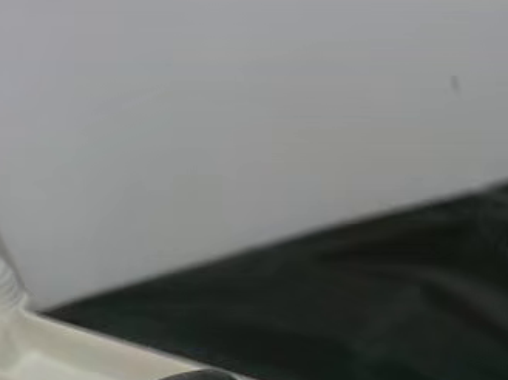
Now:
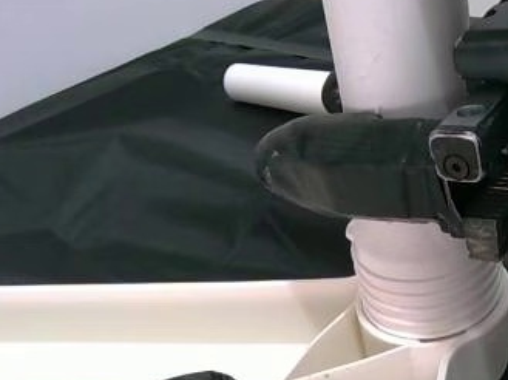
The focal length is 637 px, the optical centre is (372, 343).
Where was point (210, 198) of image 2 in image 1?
[502, 362]
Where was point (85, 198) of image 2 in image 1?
[385, 329]
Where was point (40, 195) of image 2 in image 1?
[345, 315]
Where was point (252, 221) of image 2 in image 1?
out of view
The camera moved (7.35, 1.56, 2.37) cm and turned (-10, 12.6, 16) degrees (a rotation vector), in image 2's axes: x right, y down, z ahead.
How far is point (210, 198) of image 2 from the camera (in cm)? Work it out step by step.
Match in image 1: (502, 362)
Lens distortion: small
With the camera's turn undone = (502, 362) rotated by (10, -12.6, -16) degrees = (347, 235)
Disparity in x = 347 - 210 = 137 px
Pixels from centre = 347 - 372 = -25 px
Depth = (focal length * move right - pixels from centre * move ahead) / disparity = (637 * 7.35 - (-25) * 2.37) / 137 = (4681.95 - (-59.25)) / 137 = 4741.2 / 137 = 34.6 cm
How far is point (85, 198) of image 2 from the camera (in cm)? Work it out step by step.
Match in image 1: (385, 329)
Lens distortion: small
With the camera's turn undone = (385, 329) rotated by (10, -12.6, -16) degrees = (223, 233)
Disparity in x = 223 - 85 = 138 px
Pixels from centre = 223 - 372 = -149 px
Depth = (focal length * move right - pixels from centre * move ahead) / disparity = (637 * 7.35 - (-149) * 2.37) / 138 = (4681.95 - (-353.13)) / 138 = 5035.08 / 138 = 36.5 cm
